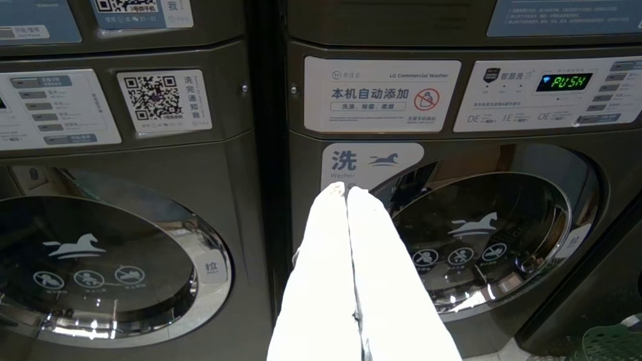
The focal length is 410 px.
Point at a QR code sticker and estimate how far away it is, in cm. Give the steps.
Position in the image: (153, 91)
Edges: (129, 98), (179, 95)
Size in pixels = √((179 − 129)² + (98 − 95)²) = 50 px
Physical size ≈ 6.1 cm
Depth = focal length × physical size / size in pixels = 410 × 6.1 / 50 = 50.0 cm
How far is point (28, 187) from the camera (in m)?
0.594
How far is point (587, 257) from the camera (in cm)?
96.1
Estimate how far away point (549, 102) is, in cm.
55.0
